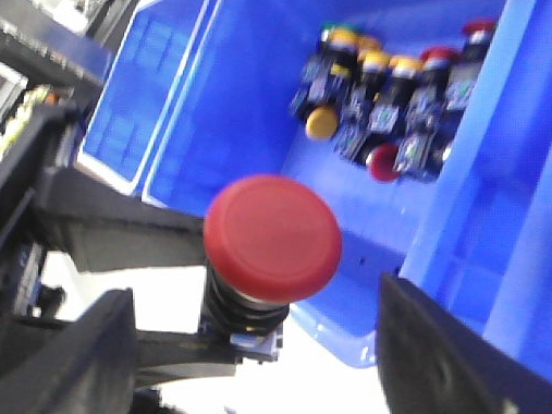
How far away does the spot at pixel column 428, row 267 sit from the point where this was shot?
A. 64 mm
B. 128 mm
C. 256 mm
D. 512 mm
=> C
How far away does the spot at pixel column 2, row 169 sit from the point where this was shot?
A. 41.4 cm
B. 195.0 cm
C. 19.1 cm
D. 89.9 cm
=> C
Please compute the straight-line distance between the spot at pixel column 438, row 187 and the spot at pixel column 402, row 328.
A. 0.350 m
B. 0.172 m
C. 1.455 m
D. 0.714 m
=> B
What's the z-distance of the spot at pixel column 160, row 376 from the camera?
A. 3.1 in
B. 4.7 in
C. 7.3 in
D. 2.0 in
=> C
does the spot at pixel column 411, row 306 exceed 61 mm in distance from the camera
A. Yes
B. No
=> A
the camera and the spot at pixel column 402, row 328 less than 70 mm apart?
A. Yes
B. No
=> B
